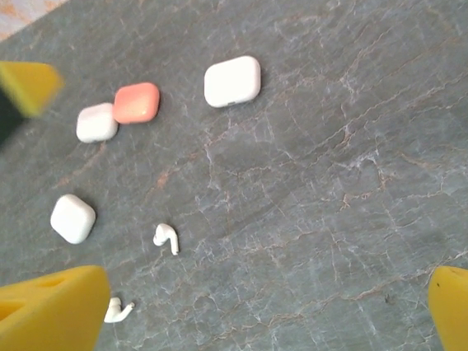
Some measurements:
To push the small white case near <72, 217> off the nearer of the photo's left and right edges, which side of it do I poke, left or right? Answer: Right.
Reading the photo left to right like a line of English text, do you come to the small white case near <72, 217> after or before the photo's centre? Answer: Before.
